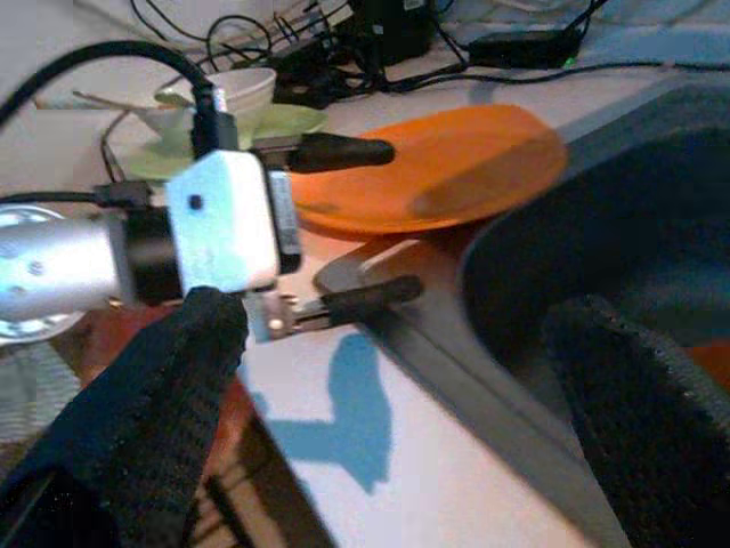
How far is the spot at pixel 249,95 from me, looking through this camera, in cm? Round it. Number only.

48

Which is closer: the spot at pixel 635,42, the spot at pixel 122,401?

spot at pixel 122,401

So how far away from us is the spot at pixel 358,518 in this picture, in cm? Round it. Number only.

17

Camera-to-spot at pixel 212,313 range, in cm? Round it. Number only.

9

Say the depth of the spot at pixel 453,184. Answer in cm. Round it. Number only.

35

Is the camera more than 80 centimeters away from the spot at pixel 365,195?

No.

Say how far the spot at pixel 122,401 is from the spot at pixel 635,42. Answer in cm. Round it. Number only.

62

